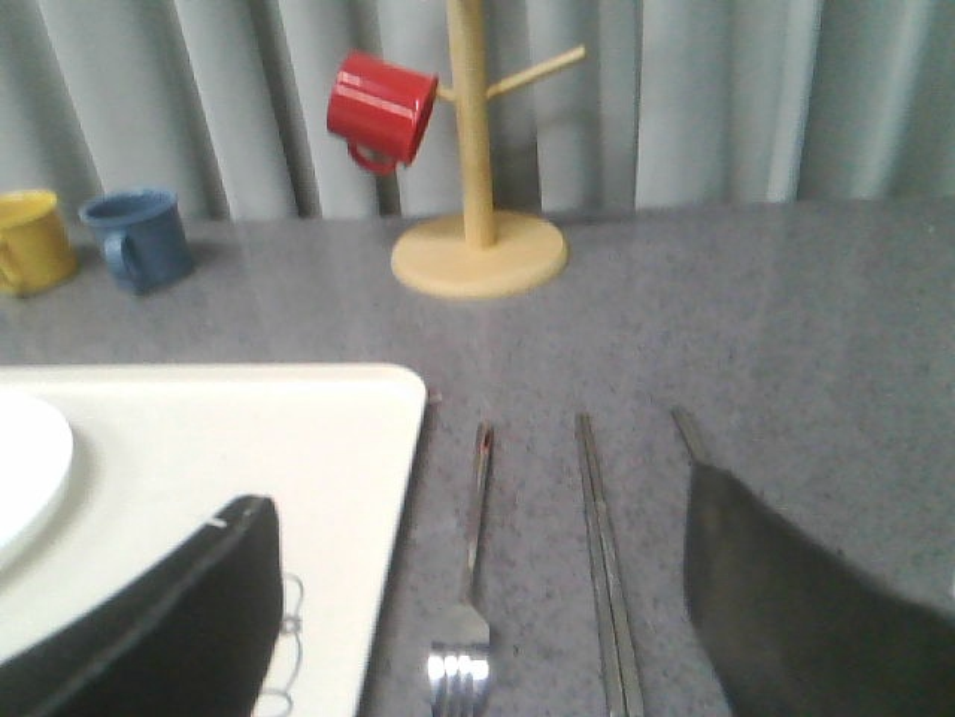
A caption banner slides in from one edge of the photo. From which edge, bottom or top, must it come to cover the slim silver utensil handle at pixel 485,432 before the silver fork at pixel 458,657? Answer in JSON. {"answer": "top"}
Measuring x from the photo's centre, increasing to the right, is the white plate at pixel 35,429's horizontal error negative or positive? Answer in JSON. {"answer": "negative"}
